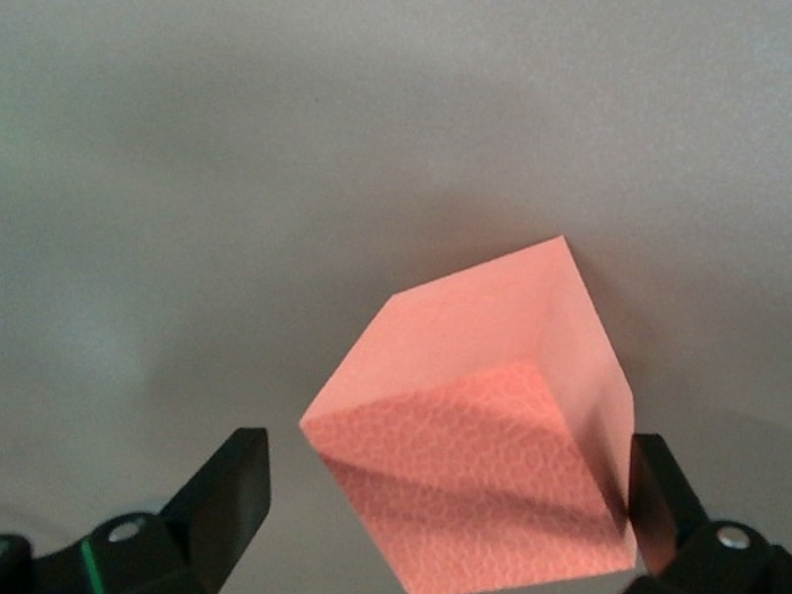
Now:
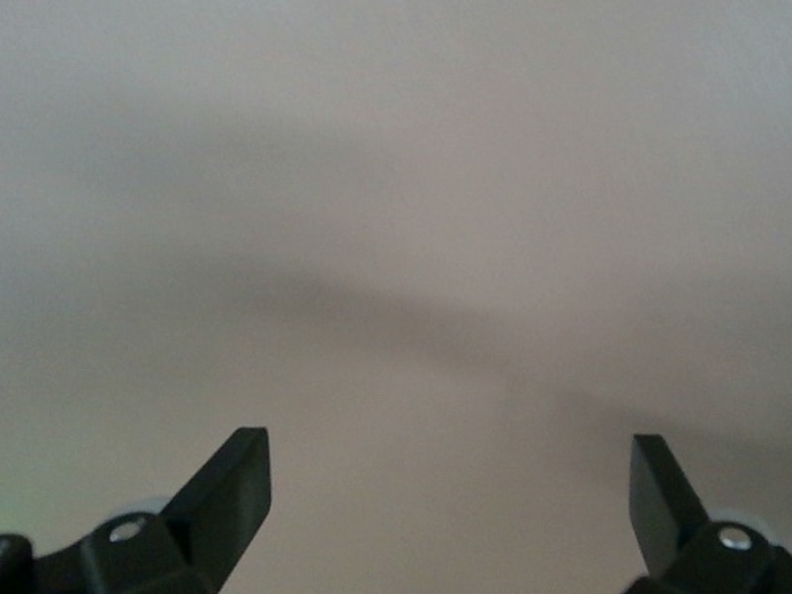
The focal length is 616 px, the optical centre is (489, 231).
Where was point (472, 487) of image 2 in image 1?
out of view
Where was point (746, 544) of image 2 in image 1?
on the gripper
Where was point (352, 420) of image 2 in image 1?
out of view
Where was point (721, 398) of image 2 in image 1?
out of view
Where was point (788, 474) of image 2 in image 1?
out of view
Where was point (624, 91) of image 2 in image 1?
out of view
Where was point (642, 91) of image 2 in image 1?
out of view
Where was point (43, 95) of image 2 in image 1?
out of view
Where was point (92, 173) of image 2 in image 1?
out of view
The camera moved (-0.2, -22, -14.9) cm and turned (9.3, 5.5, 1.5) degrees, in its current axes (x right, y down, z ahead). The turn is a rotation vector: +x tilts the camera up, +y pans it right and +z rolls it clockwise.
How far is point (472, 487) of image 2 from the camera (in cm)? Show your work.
In image 1: out of view, so can't triangulate
Depth ≈ 30.5 cm
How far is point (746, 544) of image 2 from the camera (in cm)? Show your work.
In image 1: it moves with the camera, so can't triangulate
Depth ≈ 10.2 cm
